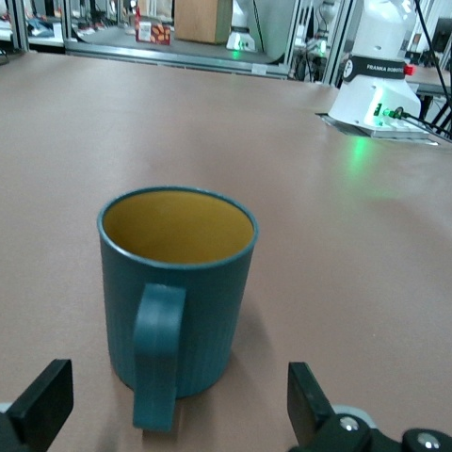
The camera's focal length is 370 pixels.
From the jaws, how far left or right is the cup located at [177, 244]?

0.7 cm left

Along the tool's pointing axis, how far past the tip is the cup?

approximately 7.5 cm

